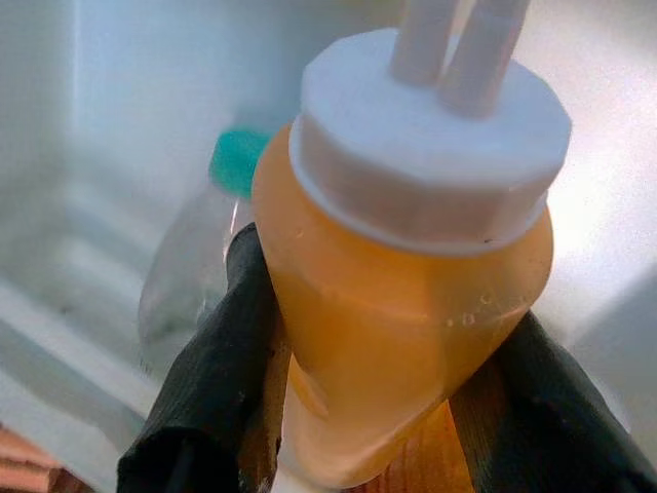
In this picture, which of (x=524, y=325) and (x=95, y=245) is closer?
(x=524, y=325)

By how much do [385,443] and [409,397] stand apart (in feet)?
0.080

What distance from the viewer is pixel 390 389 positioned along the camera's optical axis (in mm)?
65

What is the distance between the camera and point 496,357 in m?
0.063

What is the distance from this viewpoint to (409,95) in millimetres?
56

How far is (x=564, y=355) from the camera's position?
0.061 metres

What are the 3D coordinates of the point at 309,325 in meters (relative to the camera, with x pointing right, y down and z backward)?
(-0.002, 0.012, -0.062)

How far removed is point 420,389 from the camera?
2.51 inches

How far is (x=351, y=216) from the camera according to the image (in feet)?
0.177

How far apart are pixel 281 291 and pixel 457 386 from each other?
0.033 m

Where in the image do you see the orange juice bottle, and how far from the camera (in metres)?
(399, 308), 0.053 metres

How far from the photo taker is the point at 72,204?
22.0cm

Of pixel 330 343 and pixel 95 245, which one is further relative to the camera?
pixel 95 245

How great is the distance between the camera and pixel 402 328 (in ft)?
0.176

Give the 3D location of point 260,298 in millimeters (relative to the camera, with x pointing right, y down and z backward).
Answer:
(-10, 9, -64)

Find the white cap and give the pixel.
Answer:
[431, 154]

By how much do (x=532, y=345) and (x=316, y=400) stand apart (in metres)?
0.039
